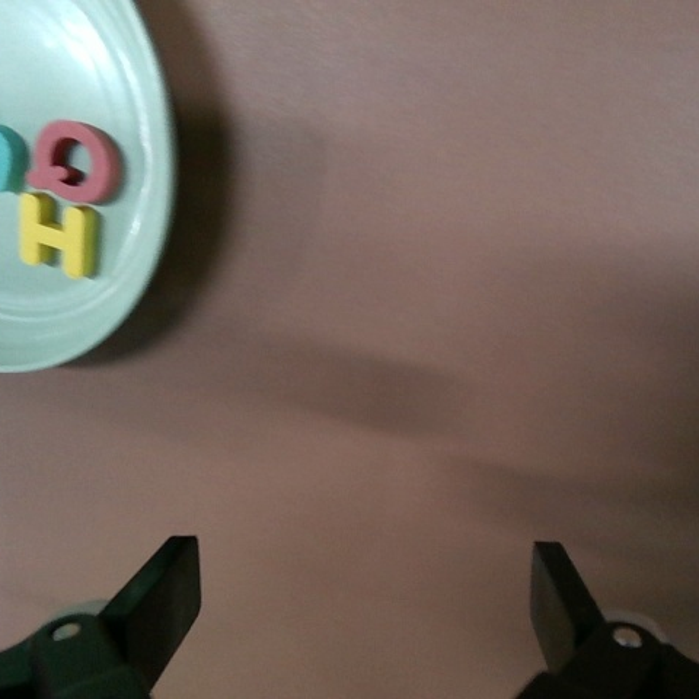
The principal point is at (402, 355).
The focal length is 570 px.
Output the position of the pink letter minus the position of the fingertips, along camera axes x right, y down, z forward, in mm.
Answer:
(-133, -136, 65)
